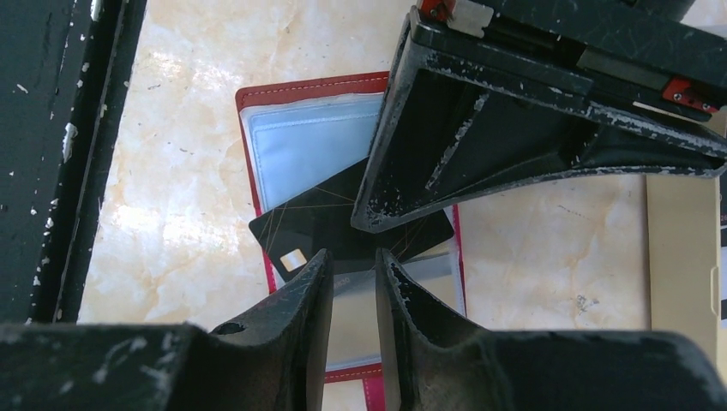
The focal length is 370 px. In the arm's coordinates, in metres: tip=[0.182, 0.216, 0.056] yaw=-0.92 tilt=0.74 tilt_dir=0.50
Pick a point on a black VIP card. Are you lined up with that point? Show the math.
Black VIP card: pixel (303, 226)
Spot straight below the gripper: (343, 235)
Gap right in the image ≈ -0.020 m
Gap up in the image ≈ 0.008 m
Image right, in the arm's axes = (cos(yaw), sin(yaw)) = (cos(-0.92), sin(-0.92)) = (0.606, -0.796)
Image up, in the arm's axes = (-sin(yaw), cos(yaw)) = (0.796, 0.606)
Move = gap right × image right + gap up × image up = -0.020 × (0.606, -0.796) + 0.008 × (0.796, 0.606) = (-0.006, 0.021) m
Goal = tip + move = (0.182, 0.216) + (-0.006, 0.021) = (0.176, 0.237) m
Distance to move = √((-0.006)² + 0.021²) = 0.022 m
Lined up (within 0.02 m)? 0.022 ≥ 0.02, so no
